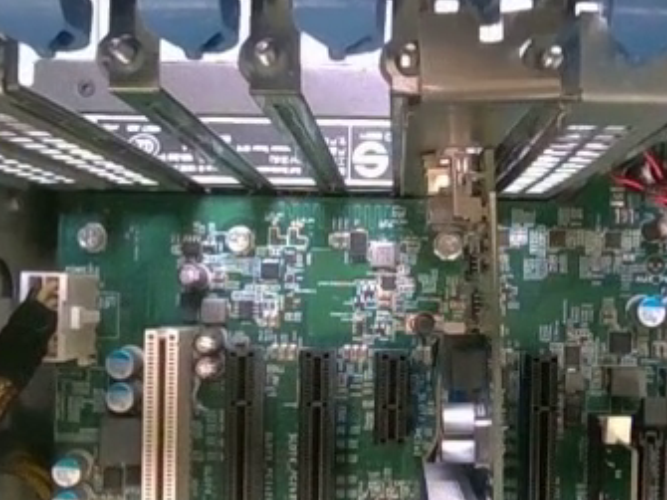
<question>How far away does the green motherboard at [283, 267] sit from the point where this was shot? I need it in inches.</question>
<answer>8.8 inches</answer>
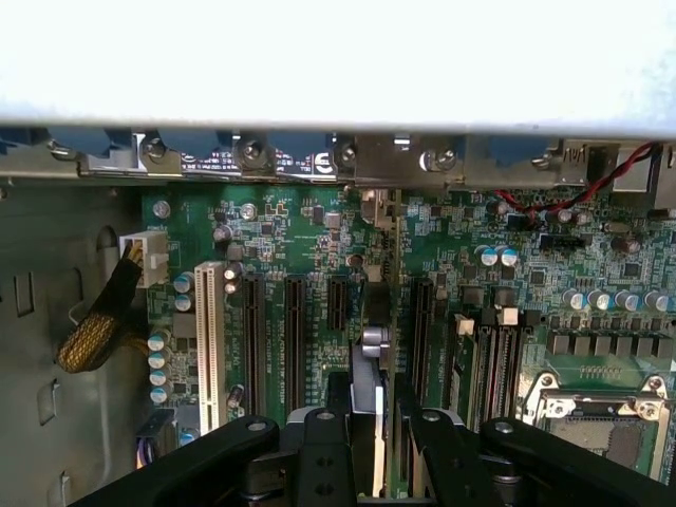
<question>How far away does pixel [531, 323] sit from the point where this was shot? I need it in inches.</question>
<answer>7.4 inches</answer>
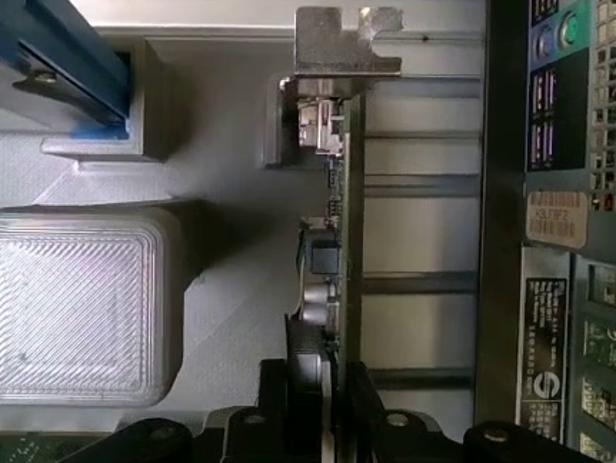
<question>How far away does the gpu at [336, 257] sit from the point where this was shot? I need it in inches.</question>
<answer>5.8 inches</answer>
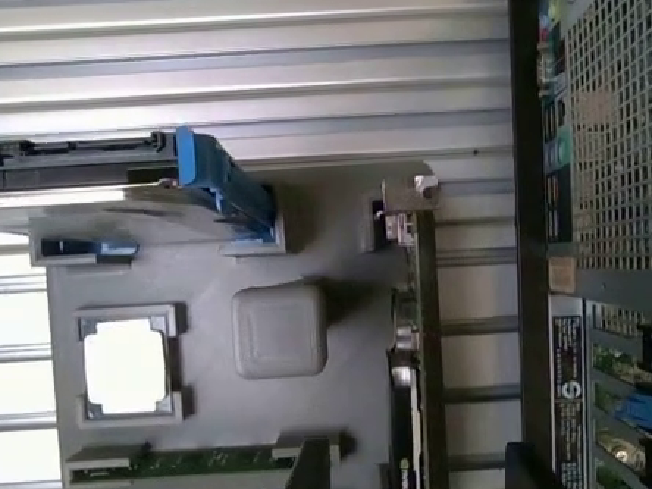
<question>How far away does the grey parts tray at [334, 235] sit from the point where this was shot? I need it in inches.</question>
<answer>12.7 inches</answer>
